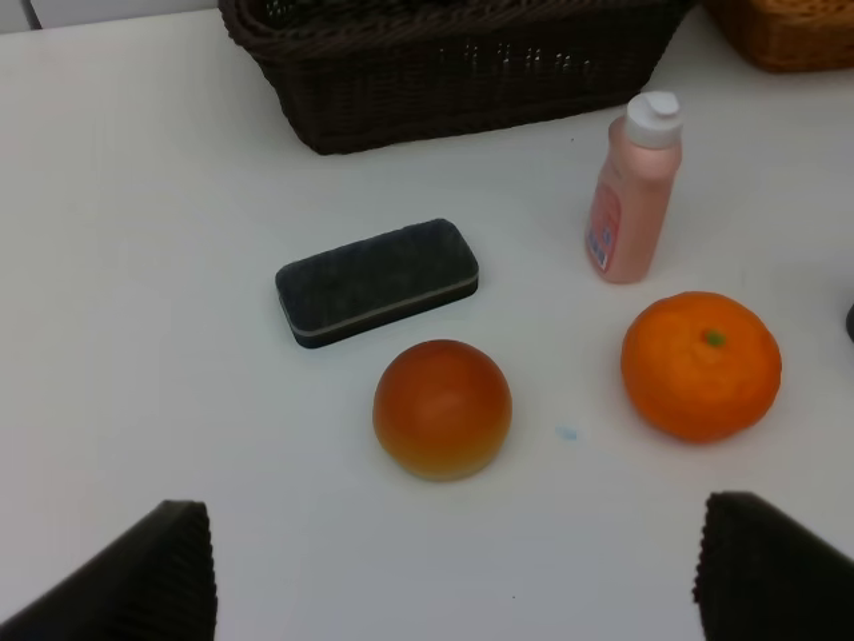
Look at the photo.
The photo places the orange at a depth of 351 millimetres.
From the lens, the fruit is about 338 millimetres away.
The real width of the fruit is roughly 60 millimetres.
